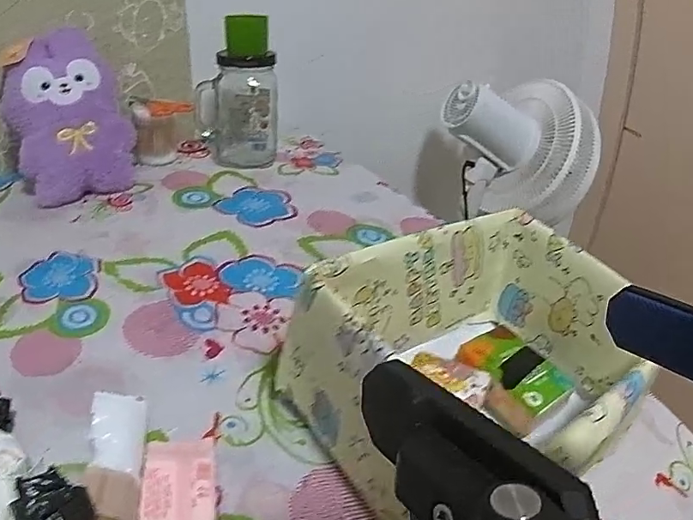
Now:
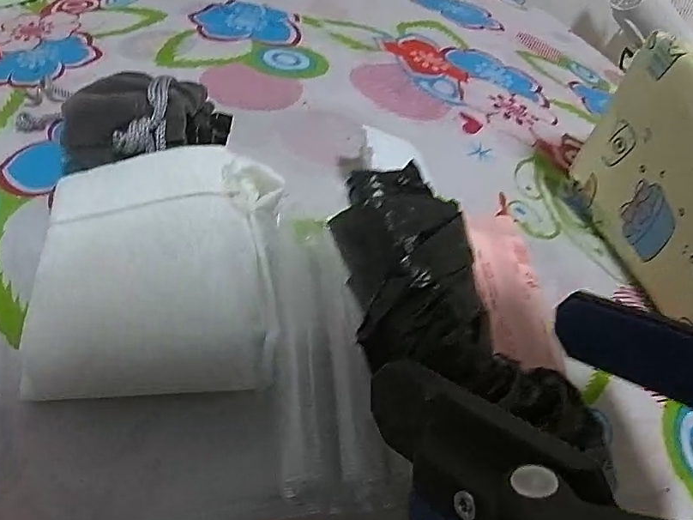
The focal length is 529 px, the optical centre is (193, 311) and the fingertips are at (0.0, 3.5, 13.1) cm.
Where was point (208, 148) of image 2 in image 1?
out of view
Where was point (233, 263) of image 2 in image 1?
out of view
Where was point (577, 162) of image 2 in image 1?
[278, 375]
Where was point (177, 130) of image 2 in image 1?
out of view
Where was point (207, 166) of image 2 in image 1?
out of view
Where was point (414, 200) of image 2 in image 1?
[47, 495]
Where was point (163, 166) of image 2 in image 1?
out of view
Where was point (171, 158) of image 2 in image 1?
out of view
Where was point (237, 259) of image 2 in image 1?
out of view
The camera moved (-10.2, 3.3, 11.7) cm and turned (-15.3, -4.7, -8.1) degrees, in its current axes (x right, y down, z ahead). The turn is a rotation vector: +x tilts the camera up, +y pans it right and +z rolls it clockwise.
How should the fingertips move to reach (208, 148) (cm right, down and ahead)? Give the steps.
In image 1: out of view, so can't triangulate
Depth: about 17.3 cm
Right of the camera: about 0.5 cm
Down from the camera: about -5.5 cm
Offset = (right, down, depth) - fingertips = (0.5, -5.5, 17.3) - (0.0, 3.5, 13.1) = (0.5, -9.0, 4.2) cm
Would closing now pinch that exact spot? no
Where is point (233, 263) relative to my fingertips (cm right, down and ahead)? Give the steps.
In image 1: out of view, so can't triangulate
Depth: about 14.4 cm
Right of the camera = (x - centre x) * depth / focal length = (233 - 193) * 14.4 / 529 = 1.1 cm
Down from the camera = (y - centre y) * depth / focal length = (263 - 311) * 14.4 / 529 = -1.3 cm
Offset = (right, down, depth) - fingertips = (1.1, -1.3, 14.4) - (0.0, 3.5, 13.1) = (1.1, -4.8, 1.3) cm
Would closing now pinch that exact spot? no
